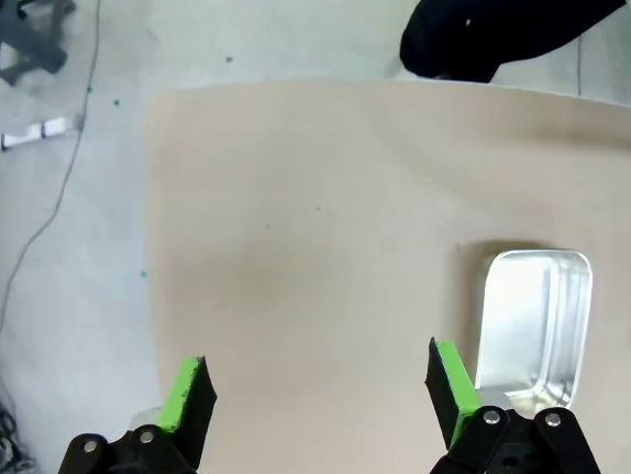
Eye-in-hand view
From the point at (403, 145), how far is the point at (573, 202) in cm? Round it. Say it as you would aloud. twenty-one centimetres
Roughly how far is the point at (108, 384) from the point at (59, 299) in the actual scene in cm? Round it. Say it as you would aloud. thirty-five centimetres
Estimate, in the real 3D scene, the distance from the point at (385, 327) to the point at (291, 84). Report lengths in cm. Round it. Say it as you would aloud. twenty-six centimetres
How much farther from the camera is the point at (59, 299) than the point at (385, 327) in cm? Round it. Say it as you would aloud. eighty-one centimetres
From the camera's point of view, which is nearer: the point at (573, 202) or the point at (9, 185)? the point at (573, 202)
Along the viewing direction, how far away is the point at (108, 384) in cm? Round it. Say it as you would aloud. one hundred twenty-one centimetres
